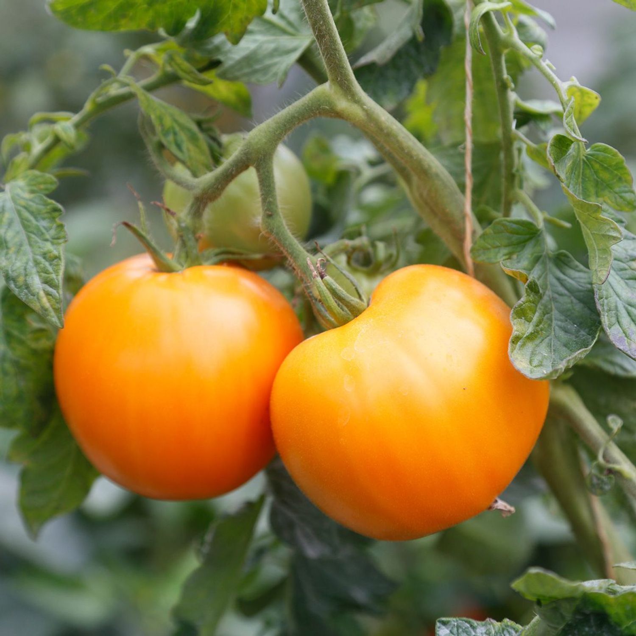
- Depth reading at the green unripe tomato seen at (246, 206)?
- 39.4cm
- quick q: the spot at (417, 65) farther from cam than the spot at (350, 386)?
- yep
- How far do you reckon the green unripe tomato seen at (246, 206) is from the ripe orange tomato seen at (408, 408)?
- 10.7cm
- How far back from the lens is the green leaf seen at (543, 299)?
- 34.0cm
